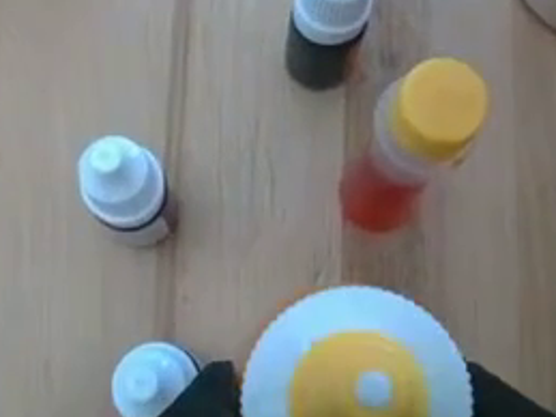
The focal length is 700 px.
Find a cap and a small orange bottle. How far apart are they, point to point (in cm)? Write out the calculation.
Cap: pixel (331, 9), depth ≈ 14.9 cm
Small orange bottle: pixel (432, 106), depth ≈ 11.9 cm
Difference across the image ≈ 3.2 cm
Depth difference = 14.9 - 11.9 = 3.0 cm
Straight-line distance = √(difference across the image² + depth difference²) = √(3.2² + 3.0²) = 4.4 cm
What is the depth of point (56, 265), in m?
0.177
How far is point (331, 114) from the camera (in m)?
0.186
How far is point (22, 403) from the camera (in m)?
0.171
